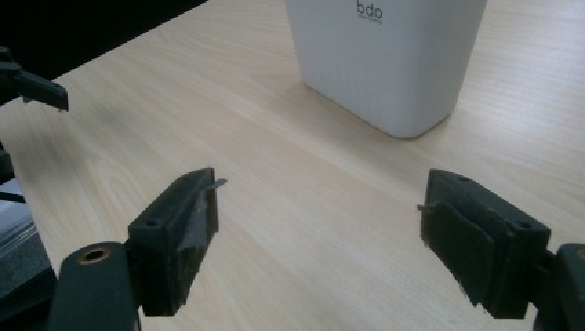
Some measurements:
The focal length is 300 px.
From this vantage point, how far off is the white holder located at column 387, row 58, in inches? Roughly is fine. Reply in plain English.
Roughly 8 inches.
Could you check which is nearer to the camera, the spot at pixel column 35, row 24 or the spot at pixel column 520, row 101? Reply in plain English.
That would be the spot at pixel column 520, row 101.
Give the depth of the spot at pixel column 294, row 32 relative to the camera. Answer in inches. Roughly is fine. Reply in plain English.
It's about 10 inches away.
